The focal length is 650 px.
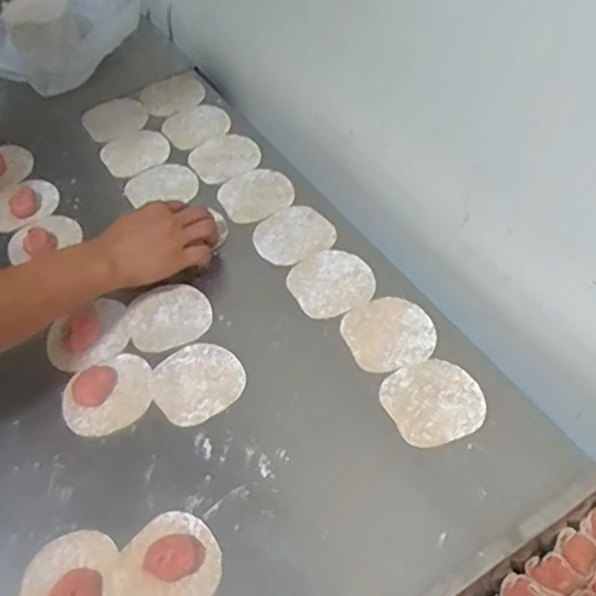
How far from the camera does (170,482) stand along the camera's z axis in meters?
0.539

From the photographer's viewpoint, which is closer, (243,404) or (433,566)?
(433,566)

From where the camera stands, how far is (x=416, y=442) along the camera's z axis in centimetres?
55.3

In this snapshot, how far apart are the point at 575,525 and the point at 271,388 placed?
264 mm

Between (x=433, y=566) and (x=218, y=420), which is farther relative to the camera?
(x=218, y=420)

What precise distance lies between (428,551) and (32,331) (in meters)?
0.384

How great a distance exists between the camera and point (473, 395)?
581mm

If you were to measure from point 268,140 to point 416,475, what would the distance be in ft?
1.421

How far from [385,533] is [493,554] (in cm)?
9.2

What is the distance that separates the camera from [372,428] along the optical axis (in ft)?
1.853

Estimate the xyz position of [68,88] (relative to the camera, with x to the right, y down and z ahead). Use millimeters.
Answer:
(-319, -292, 889)

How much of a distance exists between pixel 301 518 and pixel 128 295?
0.925 ft

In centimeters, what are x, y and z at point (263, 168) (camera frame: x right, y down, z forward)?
(-4.2, -15.6, 78.1)

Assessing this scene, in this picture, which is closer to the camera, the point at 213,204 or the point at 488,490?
the point at 488,490

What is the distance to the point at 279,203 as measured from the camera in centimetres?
73.6

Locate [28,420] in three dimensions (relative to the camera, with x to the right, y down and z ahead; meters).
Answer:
(-0.246, 0.113, 0.580)

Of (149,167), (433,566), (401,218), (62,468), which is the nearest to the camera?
(433,566)

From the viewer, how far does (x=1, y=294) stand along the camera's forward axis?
0.536 m

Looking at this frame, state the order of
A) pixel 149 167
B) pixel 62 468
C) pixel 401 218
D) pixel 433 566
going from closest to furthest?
1. pixel 433 566
2. pixel 62 468
3. pixel 401 218
4. pixel 149 167

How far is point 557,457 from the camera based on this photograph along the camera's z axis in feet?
1.777

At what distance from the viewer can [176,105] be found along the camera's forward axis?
0.856m

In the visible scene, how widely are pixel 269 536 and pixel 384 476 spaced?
0.107m

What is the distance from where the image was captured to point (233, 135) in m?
0.807
